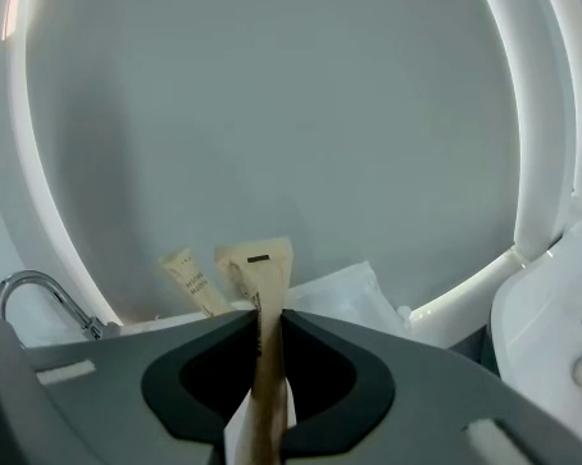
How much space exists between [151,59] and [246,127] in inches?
10.17

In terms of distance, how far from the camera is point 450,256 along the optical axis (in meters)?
0.543

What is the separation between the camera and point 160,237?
0.402 m

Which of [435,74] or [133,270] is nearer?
[435,74]

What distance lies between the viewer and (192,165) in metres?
0.351

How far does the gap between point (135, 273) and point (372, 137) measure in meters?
0.678

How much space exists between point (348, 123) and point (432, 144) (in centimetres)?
23.5

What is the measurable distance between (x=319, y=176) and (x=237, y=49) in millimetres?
306

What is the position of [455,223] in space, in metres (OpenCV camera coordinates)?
(0.502, -0.020, 0.497)

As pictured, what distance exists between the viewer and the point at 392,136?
37.7cm

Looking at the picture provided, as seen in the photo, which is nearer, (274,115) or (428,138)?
(274,115)

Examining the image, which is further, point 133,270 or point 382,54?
point 133,270

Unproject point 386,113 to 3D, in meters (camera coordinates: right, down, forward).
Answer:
(0.211, -0.254, 0.355)

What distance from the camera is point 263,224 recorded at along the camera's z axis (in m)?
0.420

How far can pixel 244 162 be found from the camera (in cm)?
36.3

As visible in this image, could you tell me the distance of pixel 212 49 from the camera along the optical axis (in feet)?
0.862

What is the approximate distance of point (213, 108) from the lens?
313 millimetres

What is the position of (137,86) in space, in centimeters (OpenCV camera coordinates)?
(-31.3, -29.8, 26.5)

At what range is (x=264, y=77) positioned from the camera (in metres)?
0.302

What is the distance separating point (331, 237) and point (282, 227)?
4.68 inches

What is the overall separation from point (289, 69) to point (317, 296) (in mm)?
420
